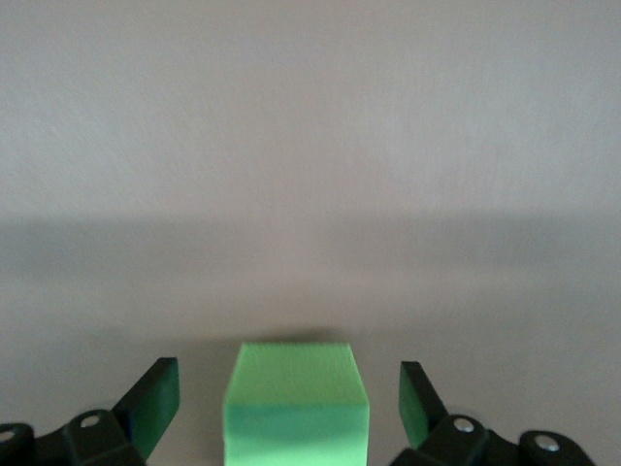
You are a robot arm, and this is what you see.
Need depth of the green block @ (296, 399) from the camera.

5.8 inches.

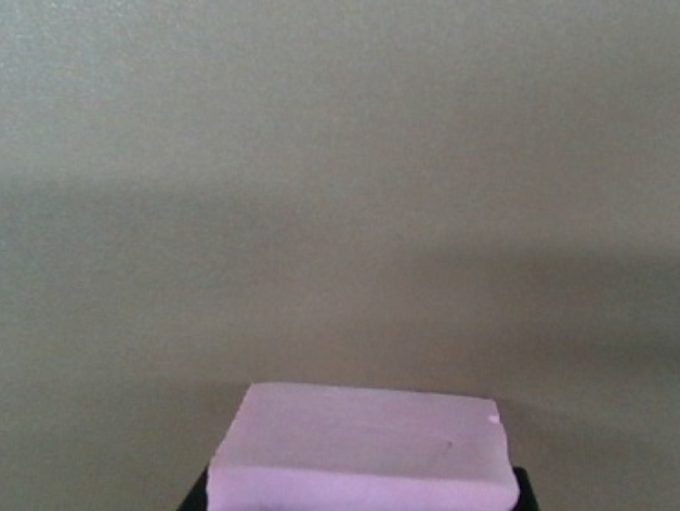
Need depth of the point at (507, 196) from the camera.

6.7 inches.

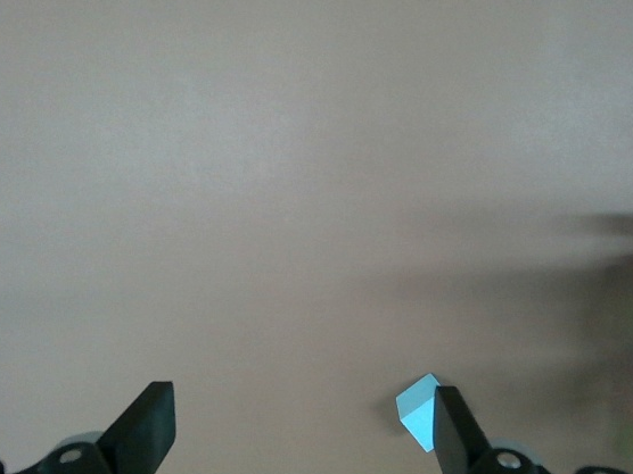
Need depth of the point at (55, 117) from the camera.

23.1 inches.

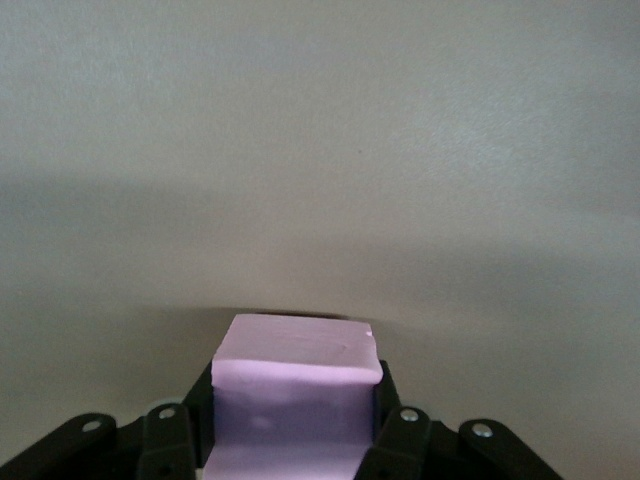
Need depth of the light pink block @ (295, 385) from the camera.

5.4 inches.

